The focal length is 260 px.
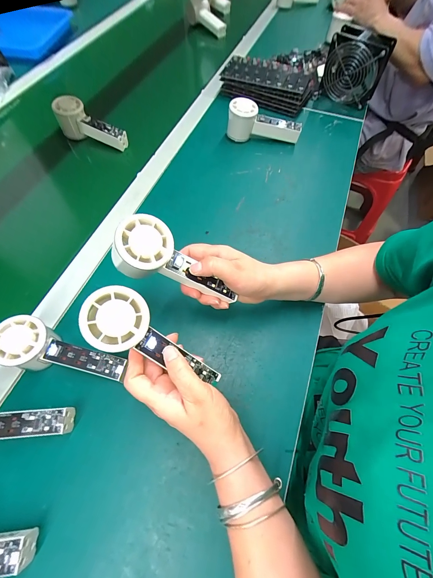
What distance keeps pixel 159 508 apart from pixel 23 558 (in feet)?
0.400

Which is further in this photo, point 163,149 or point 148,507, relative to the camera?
point 163,149

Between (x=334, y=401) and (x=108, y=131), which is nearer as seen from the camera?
(x=334, y=401)

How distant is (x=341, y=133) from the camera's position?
0.595 metres

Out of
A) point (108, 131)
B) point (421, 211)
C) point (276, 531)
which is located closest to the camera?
point (276, 531)

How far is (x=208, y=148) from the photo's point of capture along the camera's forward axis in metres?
0.512

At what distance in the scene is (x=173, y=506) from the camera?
0.275 metres

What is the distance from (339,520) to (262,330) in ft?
0.709

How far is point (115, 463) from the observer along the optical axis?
11.42 inches

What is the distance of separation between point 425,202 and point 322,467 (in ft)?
5.448

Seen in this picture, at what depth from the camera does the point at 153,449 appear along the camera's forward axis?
0.978ft

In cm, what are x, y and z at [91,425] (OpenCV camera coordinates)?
(-14.9, 16.3, 30.7)

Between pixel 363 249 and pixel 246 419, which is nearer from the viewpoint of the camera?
pixel 246 419

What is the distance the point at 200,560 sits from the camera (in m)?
0.252

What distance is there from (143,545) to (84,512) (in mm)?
69

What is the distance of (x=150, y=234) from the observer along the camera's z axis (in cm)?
26.5

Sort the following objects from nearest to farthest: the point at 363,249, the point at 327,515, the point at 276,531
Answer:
the point at 327,515
the point at 276,531
the point at 363,249

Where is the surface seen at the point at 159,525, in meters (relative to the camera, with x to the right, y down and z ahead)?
(-0.059, 0.246, 0.268)

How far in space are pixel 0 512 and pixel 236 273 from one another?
0.353 metres

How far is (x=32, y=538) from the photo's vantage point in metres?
0.250

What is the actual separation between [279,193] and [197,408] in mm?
407

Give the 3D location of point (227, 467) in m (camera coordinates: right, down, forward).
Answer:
(0.010, 0.161, 0.233)

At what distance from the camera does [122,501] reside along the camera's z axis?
275 mm
